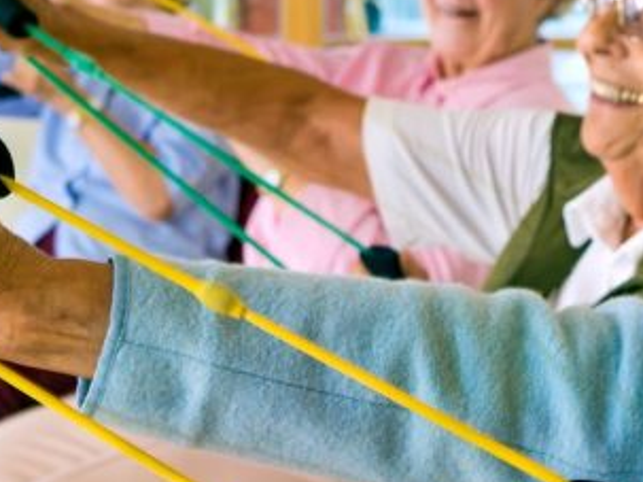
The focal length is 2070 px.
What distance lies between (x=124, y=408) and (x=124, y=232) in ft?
6.14

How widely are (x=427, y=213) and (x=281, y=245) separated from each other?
405 millimetres

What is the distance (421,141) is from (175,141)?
0.83 metres

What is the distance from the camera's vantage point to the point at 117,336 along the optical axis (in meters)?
1.38

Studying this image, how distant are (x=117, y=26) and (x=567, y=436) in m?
1.11

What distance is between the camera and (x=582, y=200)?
2.11 m

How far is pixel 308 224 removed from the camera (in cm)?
276

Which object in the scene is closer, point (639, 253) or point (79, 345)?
point (79, 345)

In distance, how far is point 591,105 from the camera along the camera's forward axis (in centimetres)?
213

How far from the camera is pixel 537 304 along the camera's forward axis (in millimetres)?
1504

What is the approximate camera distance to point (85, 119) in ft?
10.2

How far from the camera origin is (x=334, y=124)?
2484 mm

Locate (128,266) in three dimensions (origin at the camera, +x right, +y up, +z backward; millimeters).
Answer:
(-128, -17, -1394)

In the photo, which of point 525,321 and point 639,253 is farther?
point 639,253

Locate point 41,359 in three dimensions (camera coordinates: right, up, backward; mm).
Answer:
(-184, -79, -1387)

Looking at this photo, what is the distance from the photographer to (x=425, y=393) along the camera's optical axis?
145 centimetres

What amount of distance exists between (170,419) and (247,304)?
93 mm

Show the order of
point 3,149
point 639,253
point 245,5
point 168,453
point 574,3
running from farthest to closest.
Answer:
point 245,5 > point 574,3 > point 168,453 > point 639,253 > point 3,149

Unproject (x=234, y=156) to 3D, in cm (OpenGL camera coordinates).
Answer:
(-12, 12, -300)

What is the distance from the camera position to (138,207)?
3165 millimetres

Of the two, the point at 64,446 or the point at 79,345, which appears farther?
the point at 64,446

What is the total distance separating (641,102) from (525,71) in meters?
0.82

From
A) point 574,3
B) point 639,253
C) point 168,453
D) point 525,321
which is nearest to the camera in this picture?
point 525,321
